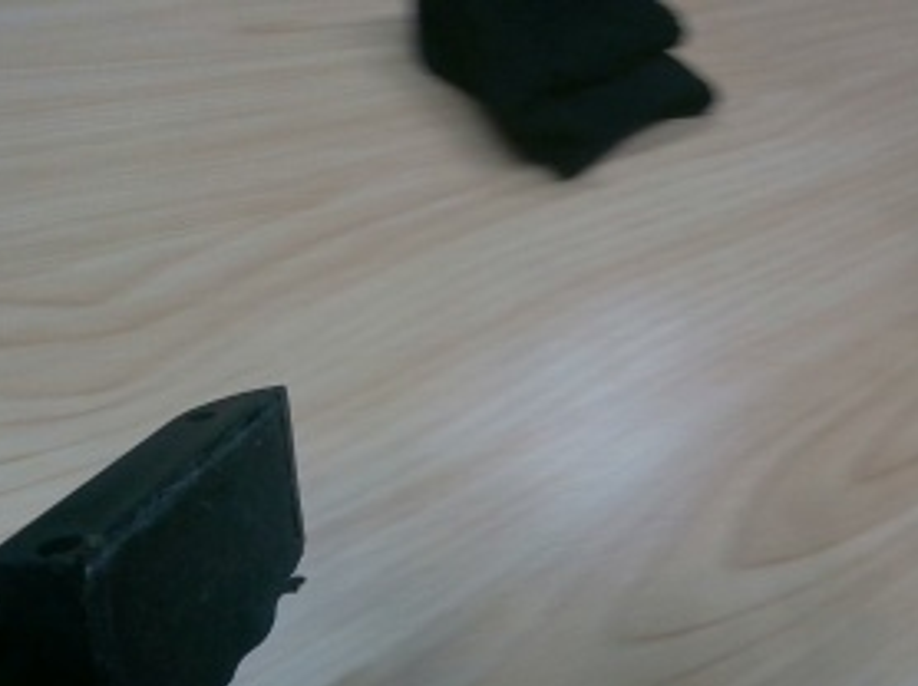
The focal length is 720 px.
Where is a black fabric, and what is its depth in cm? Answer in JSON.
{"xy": [566, 67], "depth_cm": 20.9}
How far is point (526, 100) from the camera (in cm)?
19.7
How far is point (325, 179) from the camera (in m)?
0.192
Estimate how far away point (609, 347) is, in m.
0.169
